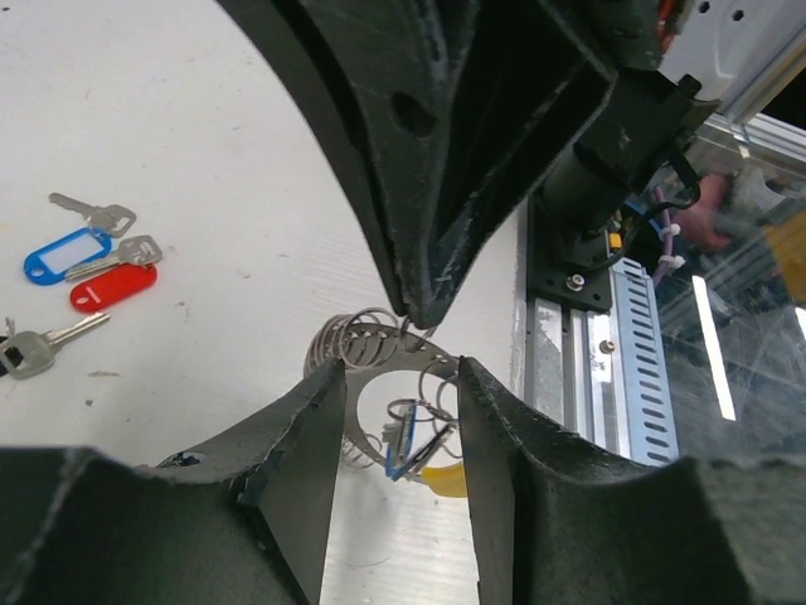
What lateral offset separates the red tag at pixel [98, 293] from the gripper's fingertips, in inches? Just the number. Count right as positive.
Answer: -7.0
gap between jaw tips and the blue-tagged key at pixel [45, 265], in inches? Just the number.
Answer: 9.8
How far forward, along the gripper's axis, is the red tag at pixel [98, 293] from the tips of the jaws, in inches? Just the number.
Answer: 4.1
